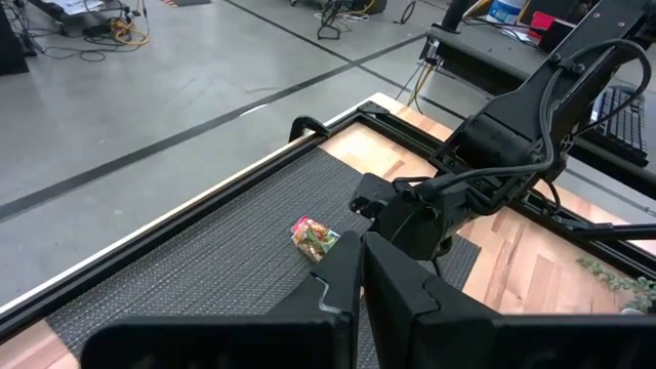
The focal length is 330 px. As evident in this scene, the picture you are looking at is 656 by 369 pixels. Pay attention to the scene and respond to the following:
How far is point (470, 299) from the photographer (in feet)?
0.21

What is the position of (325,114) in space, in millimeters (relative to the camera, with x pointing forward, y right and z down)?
(2415, -39, -533)

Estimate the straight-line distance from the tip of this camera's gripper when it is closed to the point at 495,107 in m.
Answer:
0.28

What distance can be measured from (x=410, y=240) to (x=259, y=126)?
6.468ft

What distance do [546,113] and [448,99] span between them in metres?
3.01

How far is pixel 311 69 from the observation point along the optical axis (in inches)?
114.32

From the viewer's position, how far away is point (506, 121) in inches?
12.36

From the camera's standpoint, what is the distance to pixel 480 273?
0.52 metres

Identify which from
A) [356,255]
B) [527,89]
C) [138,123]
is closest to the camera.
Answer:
[356,255]

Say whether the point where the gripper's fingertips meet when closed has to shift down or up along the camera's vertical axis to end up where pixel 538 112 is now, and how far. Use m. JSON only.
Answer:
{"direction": "up", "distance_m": 0.090}

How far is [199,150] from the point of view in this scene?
186.6cm

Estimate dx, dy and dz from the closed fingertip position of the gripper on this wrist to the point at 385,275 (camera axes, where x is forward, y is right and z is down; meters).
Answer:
(-0.035, 0.002, 0.001)

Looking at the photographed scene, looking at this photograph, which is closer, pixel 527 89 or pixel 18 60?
pixel 527 89

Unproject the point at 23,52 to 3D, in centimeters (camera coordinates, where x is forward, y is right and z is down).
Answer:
(210.2, -196.6, -86.2)

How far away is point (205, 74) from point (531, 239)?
2474mm

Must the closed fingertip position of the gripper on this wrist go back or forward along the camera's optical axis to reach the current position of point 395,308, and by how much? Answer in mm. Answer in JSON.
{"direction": "back", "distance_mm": 40}

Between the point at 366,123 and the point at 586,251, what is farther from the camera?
the point at 366,123

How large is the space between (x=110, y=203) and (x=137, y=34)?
1919 mm

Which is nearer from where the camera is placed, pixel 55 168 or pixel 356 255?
pixel 356 255

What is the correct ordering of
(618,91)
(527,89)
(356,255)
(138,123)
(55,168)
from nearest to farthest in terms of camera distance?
1. (356,255)
2. (527,89)
3. (618,91)
4. (55,168)
5. (138,123)

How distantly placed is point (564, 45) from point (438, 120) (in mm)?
2553

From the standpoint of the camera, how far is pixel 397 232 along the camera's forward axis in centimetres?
30.5

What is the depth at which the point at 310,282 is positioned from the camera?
0.07 metres

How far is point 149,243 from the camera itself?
43.1cm

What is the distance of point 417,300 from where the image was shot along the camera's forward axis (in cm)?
6.2

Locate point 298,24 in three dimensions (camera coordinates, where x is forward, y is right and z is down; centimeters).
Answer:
(365.2, -35.4, -180.9)

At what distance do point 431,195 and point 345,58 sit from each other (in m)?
3.20
